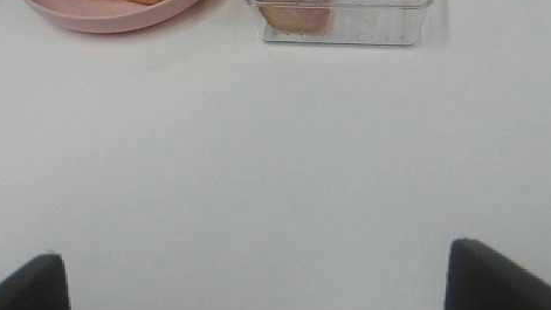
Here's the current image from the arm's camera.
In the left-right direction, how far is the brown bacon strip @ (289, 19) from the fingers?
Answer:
That's 37 mm right.
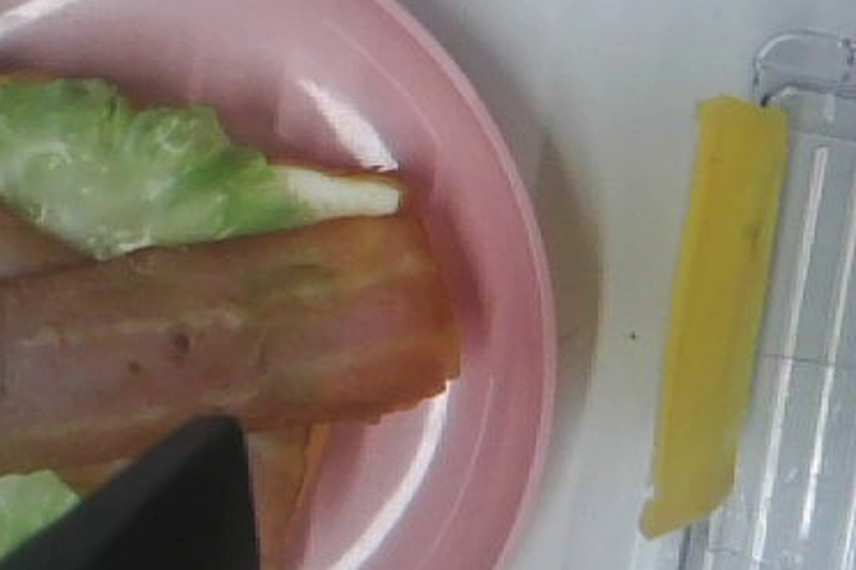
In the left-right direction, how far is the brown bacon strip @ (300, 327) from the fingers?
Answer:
That's 64 mm left.
